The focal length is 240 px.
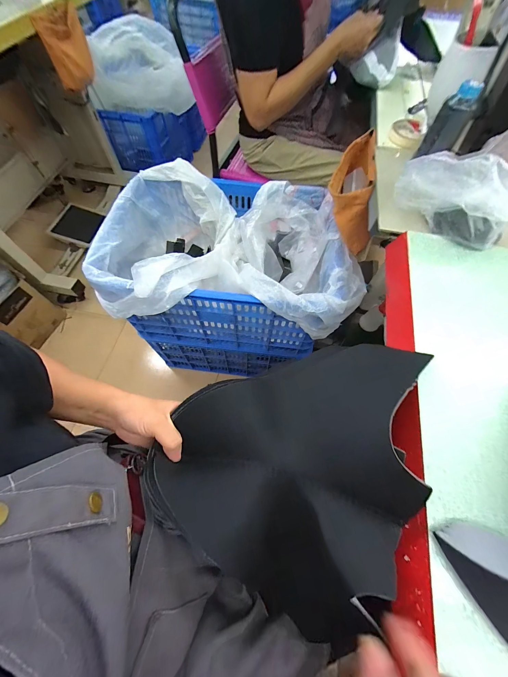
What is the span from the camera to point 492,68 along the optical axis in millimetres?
402

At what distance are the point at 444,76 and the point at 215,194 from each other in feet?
1.776

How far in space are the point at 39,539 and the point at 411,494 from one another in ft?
0.958

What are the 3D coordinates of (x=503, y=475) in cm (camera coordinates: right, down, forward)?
(24.7, 13.6, 24.2)

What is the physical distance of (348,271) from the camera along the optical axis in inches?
22.74

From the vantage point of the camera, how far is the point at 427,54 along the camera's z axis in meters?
0.641

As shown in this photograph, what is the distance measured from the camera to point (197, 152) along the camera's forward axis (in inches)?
67.23

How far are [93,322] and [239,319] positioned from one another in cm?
90.0

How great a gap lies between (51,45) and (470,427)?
1471mm

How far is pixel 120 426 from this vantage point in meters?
0.269

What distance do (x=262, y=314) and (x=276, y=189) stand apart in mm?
369

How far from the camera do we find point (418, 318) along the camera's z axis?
32.1cm

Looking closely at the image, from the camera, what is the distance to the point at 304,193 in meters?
0.701

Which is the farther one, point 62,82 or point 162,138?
point 162,138

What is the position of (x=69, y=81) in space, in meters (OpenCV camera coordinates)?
(-0.687, -0.957, 0.912)

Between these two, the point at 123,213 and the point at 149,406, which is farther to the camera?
the point at 123,213

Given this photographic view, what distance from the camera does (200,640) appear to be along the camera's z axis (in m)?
0.271

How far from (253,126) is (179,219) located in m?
0.353

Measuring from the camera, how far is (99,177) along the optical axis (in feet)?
4.496

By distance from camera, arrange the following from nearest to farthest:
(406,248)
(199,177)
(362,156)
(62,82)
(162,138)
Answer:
(406,248), (362,156), (199,177), (62,82), (162,138)

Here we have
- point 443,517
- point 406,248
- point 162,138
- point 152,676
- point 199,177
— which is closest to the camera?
point 443,517

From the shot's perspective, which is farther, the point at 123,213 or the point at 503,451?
the point at 123,213

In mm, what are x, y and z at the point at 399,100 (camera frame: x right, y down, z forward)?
(379, -617, 635)
